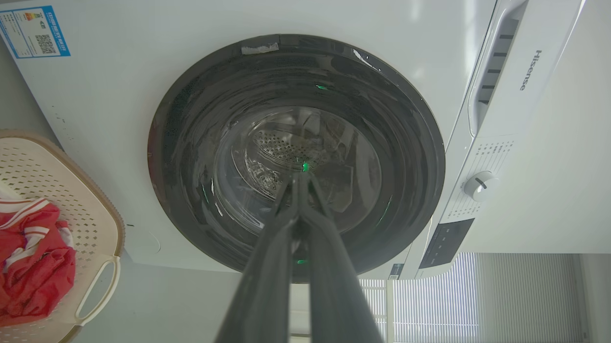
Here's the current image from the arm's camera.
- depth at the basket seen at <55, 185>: 15 in
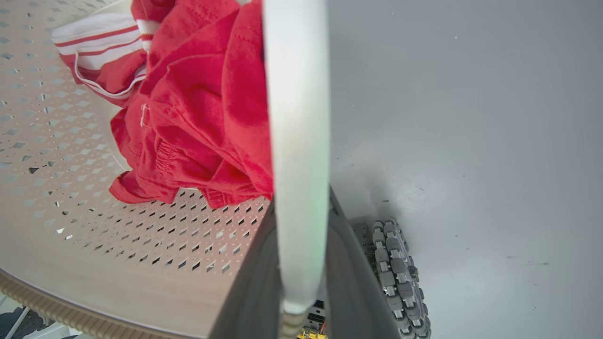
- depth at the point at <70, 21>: 9 in
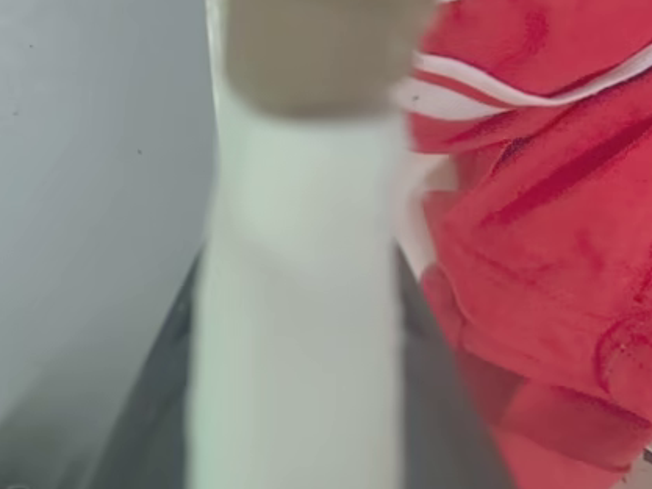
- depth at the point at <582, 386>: 9 in
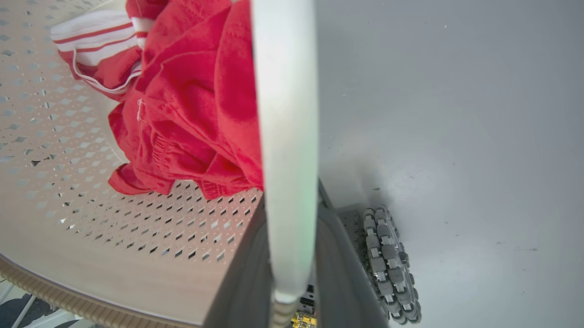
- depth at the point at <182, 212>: 9 in
